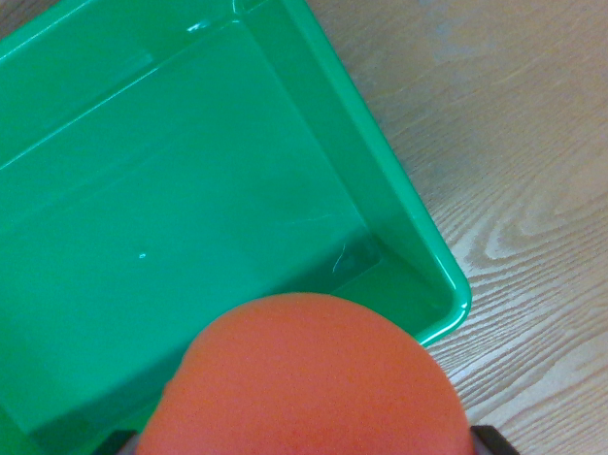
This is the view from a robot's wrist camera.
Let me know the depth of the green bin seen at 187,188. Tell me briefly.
The depth is 484 mm.
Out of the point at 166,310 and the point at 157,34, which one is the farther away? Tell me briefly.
The point at 166,310, it's more distant.
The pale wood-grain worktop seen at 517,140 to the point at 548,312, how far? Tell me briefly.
Straight line: 151 mm.
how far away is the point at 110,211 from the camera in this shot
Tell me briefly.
484 mm, roughly.
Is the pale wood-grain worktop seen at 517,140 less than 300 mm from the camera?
no
